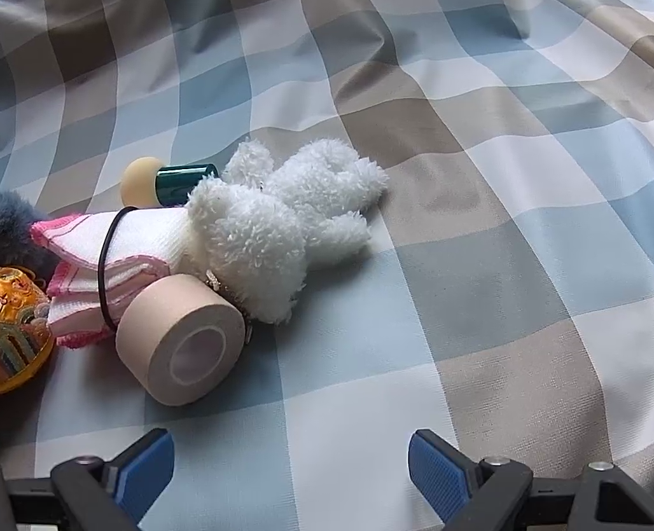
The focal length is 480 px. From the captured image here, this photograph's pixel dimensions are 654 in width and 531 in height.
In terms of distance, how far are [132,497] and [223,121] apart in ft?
0.97

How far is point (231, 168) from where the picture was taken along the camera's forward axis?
220 millimetres

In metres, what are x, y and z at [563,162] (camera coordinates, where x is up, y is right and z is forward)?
(0.063, 0.137, 0.248)

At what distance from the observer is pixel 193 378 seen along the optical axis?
18.1cm

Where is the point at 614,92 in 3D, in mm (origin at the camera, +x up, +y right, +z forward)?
(133, 213, 289)

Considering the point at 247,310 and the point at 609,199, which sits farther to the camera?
the point at 609,199

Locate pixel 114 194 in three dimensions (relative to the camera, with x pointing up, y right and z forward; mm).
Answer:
(52, -146, 306)

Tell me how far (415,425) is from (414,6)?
0.36m

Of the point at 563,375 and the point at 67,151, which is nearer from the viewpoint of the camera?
the point at 563,375

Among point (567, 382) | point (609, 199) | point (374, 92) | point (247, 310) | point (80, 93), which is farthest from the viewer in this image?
point (80, 93)

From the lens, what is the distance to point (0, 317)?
7.37 inches

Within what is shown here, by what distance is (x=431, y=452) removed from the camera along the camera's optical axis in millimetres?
122

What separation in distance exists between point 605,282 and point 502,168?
0.293 feet

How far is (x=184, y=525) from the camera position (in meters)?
0.15

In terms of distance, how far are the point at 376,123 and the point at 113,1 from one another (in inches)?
12.20

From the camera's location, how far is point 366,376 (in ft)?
0.61

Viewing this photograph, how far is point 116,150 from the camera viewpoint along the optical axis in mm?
354

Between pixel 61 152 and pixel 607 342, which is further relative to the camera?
pixel 61 152

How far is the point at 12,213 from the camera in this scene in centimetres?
22.2

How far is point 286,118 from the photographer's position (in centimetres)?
31.6

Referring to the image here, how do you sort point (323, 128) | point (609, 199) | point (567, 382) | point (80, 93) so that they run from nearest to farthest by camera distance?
1. point (567, 382)
2. point (609, 199)
3. point (323, 128)
4. point (80, 93)

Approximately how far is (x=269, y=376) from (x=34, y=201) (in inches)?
10.85

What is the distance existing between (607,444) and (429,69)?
288 millimetres
